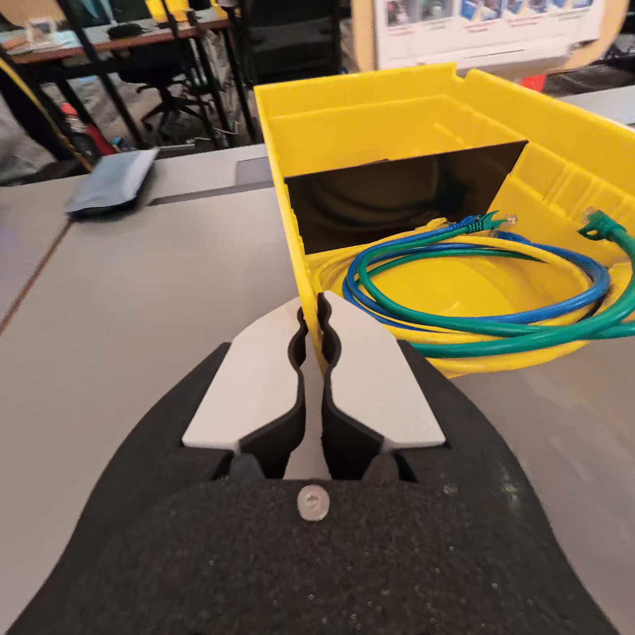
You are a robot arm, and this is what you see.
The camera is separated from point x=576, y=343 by 132 mm.
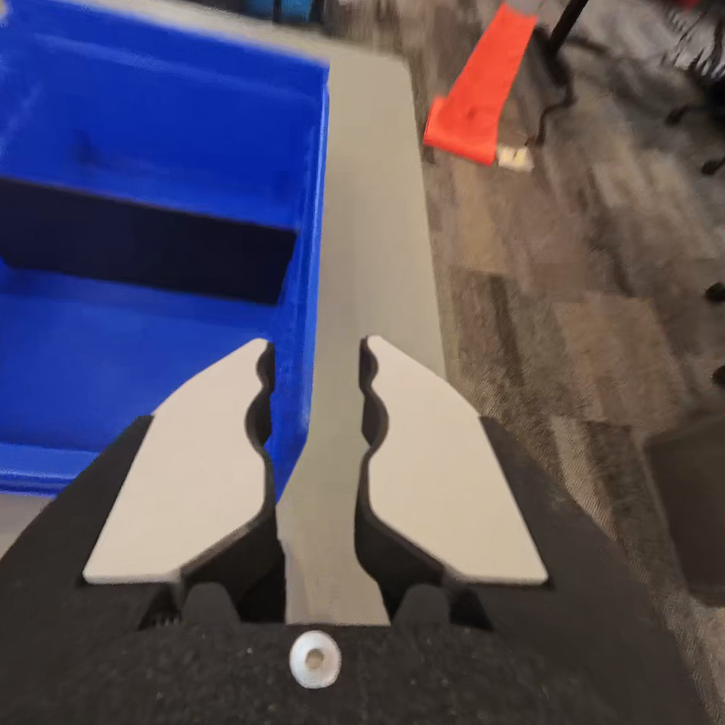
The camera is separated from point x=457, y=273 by 1397 mm.
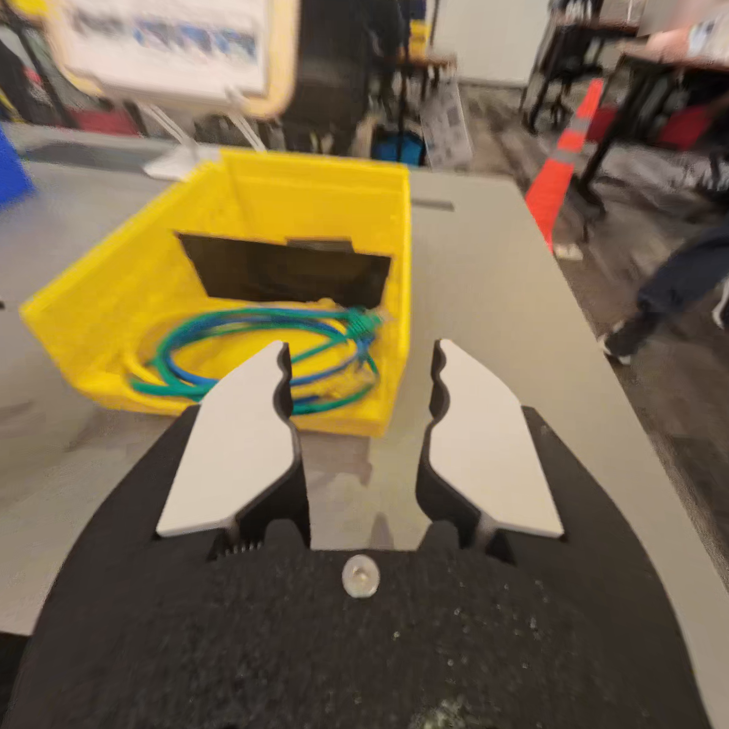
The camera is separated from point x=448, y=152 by 2069 mm.
